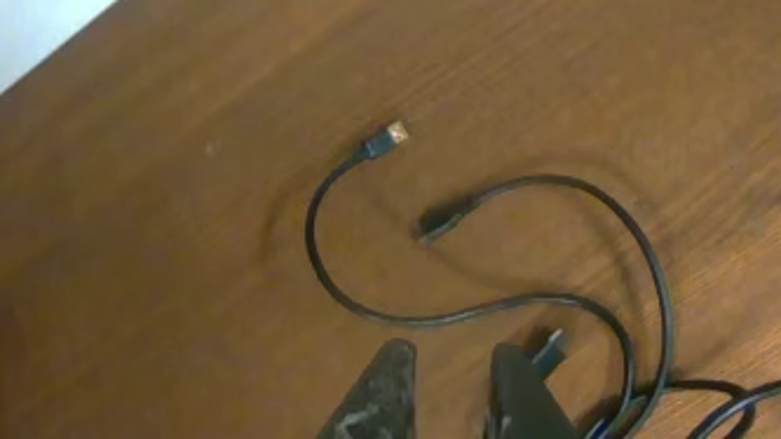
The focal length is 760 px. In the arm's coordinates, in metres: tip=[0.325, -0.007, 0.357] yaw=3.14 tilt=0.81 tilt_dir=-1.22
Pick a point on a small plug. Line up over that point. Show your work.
Small plug: at (388, 137)
Where the gripper would land: (683, 351)
Error right in the picture ≈ -0.181 m
Error up in the picture ≈ 0.136 m
Picture right, in the arm's axes = (cos(yaw), sin(yaw)) = (cos(3.14), sin(3.14)) = (-1.000, 0.002)
Picture up, in the arm's axes = (-sin(yaw), cos(yaw)) = (-0.002, -1.000)
Move = error right × picture right + error up × picture up = -0.181 × (-1.000, 0.002) + 0.136 × (-0.002, -1.000) = (0.181, -0.136) m
New position = tip + move = (0.325, -0.007) + (0.181, -0.136) = (0.506, -0.143) m
Length of the move = √(0.181² + (-0.136)²) = 0.226 m
Lined up before moving (within 0.02 m)? 0.226 ≥ 0.02, so no
